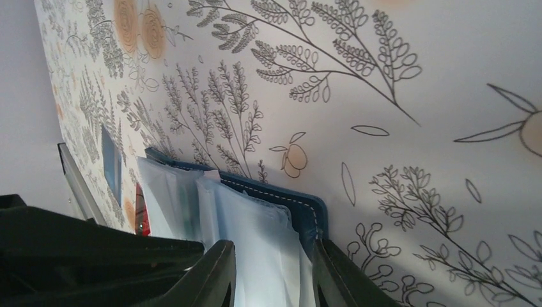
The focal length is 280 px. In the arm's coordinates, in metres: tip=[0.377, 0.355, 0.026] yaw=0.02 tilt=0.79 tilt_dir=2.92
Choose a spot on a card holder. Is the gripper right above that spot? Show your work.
Card holder: pixel (305, 204)
Spot straight below the gripper: (295, 242)
Offset right in the image ~ 0.001 m
Offset up in the image ~ 0.014 m
Image right, in the arm's axes = (cos(yaw), sin(yaw)) = (cos(0.02), sin(0.02)) = (1.000, 0.020)
Image up, in the arm's axes = (-sin(yaw), cos(yaw)) = (-0.020, 1.000)
Move = offset right * image right + offset up * image up = 0.001 * (1.000, 0.020) + 0.014 * (-0.020, 1.000) = (0.001, 0.014) m
Goal = tip + move = (0.377, 0.355) + (0.001, 0.014) = (0.378, 0.369) m
Distance to move = sqrt(0.001**2 + 0.014**2) = 0.014 m
Lined up (within 0.02 m)? 0.014 < 0.02, so yes
